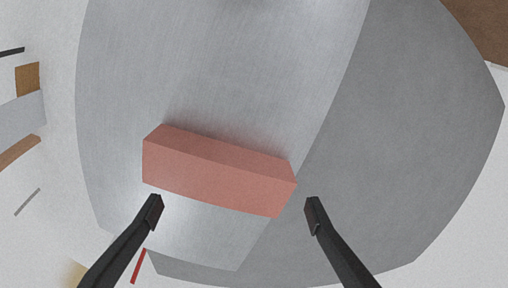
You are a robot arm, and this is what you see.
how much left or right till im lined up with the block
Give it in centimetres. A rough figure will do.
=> 2cm to the left.
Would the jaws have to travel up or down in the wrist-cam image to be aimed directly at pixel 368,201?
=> Down.
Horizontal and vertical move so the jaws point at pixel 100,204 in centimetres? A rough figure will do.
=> 30cm to the left and 15cm down.
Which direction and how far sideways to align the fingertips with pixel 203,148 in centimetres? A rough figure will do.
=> 4cm to the left.
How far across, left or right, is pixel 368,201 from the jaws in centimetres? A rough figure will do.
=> 23cm to the right.
